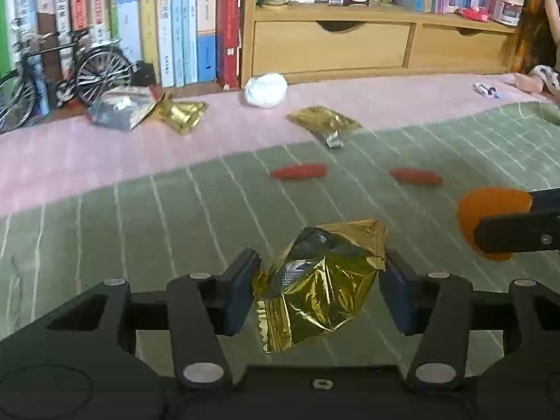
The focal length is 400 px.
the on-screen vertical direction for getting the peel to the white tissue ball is up
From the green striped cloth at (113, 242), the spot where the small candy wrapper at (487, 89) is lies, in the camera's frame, 14 inches right, 6 inches up and 12 inches forward.
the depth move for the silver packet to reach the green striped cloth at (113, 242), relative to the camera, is closer
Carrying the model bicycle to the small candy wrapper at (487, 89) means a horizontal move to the right in the frame.
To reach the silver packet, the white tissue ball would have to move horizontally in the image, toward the left.
